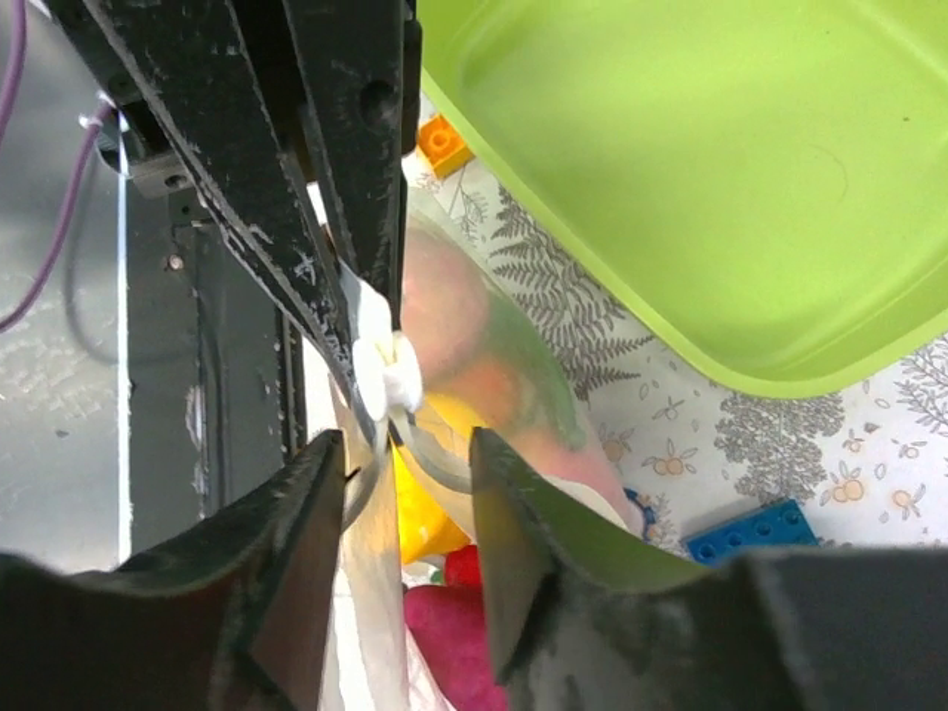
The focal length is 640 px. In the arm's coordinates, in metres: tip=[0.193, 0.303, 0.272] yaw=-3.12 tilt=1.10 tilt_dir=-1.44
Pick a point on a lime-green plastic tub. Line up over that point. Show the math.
Lime-green plastic tub: pixel (725, 193)
Spot straight below the gripper: (408, 442)
Offset right in the image ≈ 0.145 m
Offset up in the image ≈ 0.174 m
Image right, in the arm's axes = (cos(yaw), sin(yaw)) = (cos(-3.12), sin(-3.12)) = (-1.000, -0.022)
Image up, in the arm's axes = (-sin(yaw), cos(yaw)) = (0.022, -1.000)
Move = offset right × image right + offset up × image up = 0.145 × (-1.000, -0.022) + 0.174 × (0.022, -1.000) = (-0.141, -0.177) m
New position = tip + move = (0.193, 0.303) + (-0.141, -0.177) = (0.052, 0.126) m
Distance to move = √((-0.141)² + (-0.177)²) = 0.226 m
Already lined up (within 0.02 m)? 0.226 ≥ 0.02, so no
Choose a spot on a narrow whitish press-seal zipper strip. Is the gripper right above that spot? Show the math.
Narrow whitish press-seal zipper strip: pixel (384, 363)
Spot straight below the gripper: (408, 442)
Offset right in the image ≈ -0.003 m
Offset up in the image ≈ 0.016 m
Image right, in the arm's axes = (cos(yaw), sin(yaw)) = (cos(-3.12), sin(-3.12)) = (-1.000, -0.022)
Image up, in the arm's axes = (-sin(yaw), cos(yaw)) = (0.022, -1.000)
Move = offset right × image right + offset up × image up = -0.003 × (-1.000, -0.022) + 0.016 × (0.022, -1.000) = (0.003, -0.016) m
New position = tip + move = (0.193, 0.303) + (0.003, -0.016) = (0.196, 0.287) m
Distance to move = √(0.003² + (-0.016)²) = 0.016 m
Lined up (within 0.02 m)? 0.016 < 0.02, so yes
